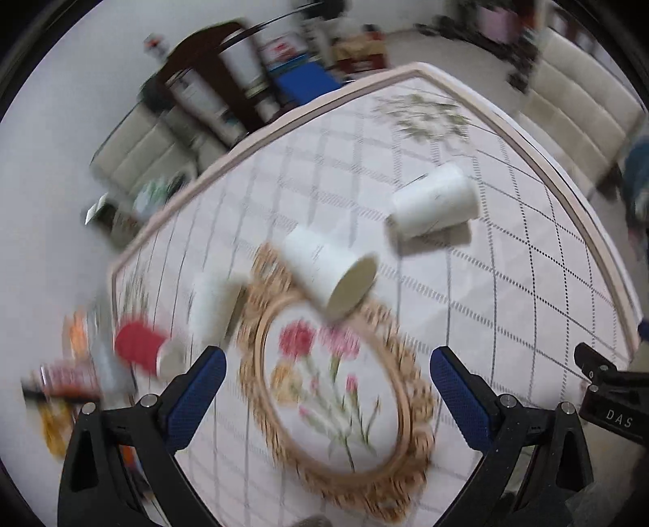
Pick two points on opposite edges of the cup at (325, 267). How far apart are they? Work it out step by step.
Real span: about 6.1 cm
Edge pixels: (312, 300), (335, 243)
Span in pixels = sqrt((335 - 312)^2 + (300 - 243)^2) = 61 px
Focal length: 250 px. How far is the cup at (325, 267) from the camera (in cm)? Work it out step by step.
Distance from the camera = focal length * real span / span in pixels = 250 * 6.1 / 61 = 25.0 cm
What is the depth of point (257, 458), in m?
0.263
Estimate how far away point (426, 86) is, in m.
0.349
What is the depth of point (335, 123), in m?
0.372
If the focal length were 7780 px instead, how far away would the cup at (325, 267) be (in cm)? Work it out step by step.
Distance from the camera = focal length * real span / span in pixels = 7780 * 6.1 / 61 = 778.0 cm
